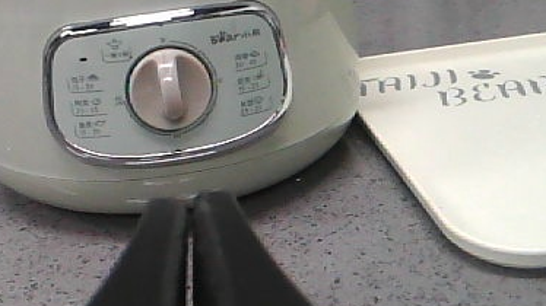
1. Can you tell me if the pot at 161,56 is right or left of the tray at 527,142 in this shot?
left
2. In the displayed image, does the tray at 527,142 lie down or up relative to the pot at 161,56?
down
